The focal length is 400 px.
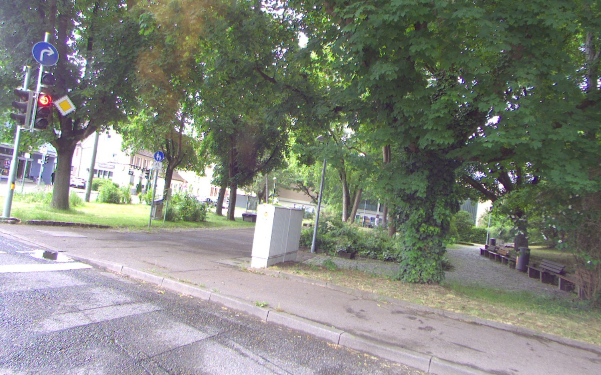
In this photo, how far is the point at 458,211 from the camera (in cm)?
881

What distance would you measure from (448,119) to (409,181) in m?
1.88

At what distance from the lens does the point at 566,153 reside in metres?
6.76

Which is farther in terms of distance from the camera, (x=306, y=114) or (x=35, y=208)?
(x=35, y=208)

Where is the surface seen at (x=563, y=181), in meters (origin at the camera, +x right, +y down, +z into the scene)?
(3.92, -0.08, 5.99)

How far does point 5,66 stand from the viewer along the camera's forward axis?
1547cm

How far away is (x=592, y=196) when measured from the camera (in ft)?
22.6

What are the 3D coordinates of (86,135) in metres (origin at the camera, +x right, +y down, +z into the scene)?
(-8.23, -1.93, 15.07)

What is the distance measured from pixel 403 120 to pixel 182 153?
1107 inches

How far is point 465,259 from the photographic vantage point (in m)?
21.1

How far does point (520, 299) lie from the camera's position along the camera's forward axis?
874 centimetres

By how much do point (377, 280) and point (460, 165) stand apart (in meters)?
2.95

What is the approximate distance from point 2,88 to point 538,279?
20764 mm

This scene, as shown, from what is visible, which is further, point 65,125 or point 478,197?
point 478,197

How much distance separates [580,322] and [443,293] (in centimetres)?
225

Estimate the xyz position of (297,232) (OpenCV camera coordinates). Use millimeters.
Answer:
(-77, 1125, 10155)

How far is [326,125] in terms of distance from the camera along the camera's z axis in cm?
1107

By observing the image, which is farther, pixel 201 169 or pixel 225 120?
pixel 201 169

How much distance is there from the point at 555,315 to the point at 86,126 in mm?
15515

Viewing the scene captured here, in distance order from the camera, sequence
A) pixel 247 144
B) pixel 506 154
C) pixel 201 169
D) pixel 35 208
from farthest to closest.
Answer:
pixel 201 169
pixel 247 144
pixel 35 208
pixel 506 154

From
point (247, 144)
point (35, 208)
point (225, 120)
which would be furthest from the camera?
point (247, 144)

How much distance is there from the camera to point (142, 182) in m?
62.9

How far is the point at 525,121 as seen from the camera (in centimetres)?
608
